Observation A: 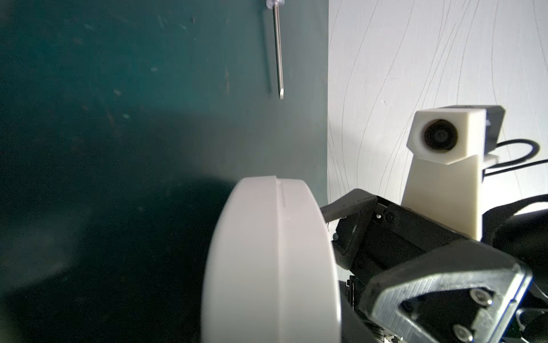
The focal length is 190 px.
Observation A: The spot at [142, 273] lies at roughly 6.8 cm from the camera.
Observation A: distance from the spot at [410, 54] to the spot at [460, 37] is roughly 10.4 cm
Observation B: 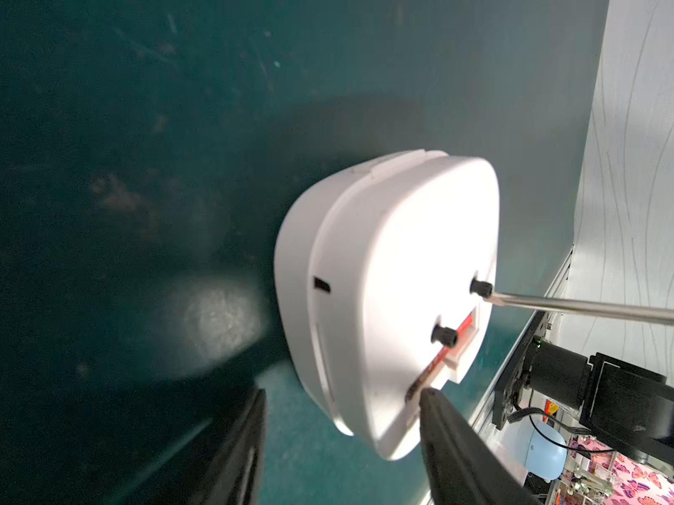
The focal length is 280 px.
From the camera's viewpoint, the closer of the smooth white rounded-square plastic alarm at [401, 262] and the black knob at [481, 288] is the smooth white rounded-square plastic alarm.
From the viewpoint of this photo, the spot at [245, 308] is 8.7 cm away.
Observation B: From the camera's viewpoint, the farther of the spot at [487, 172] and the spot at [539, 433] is the spot at [539, 433].
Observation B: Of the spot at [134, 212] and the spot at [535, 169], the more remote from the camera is the spot at [535, 169].
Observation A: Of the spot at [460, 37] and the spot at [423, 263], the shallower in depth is the spot at [423, 263].
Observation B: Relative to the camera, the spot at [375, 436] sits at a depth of 8.2 cm.
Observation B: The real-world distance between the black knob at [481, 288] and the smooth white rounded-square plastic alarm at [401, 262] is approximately 5.3 cm.
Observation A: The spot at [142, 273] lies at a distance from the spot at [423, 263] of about 12.4 cm.
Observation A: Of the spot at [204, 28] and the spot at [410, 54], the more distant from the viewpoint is the spot at [410, 54].
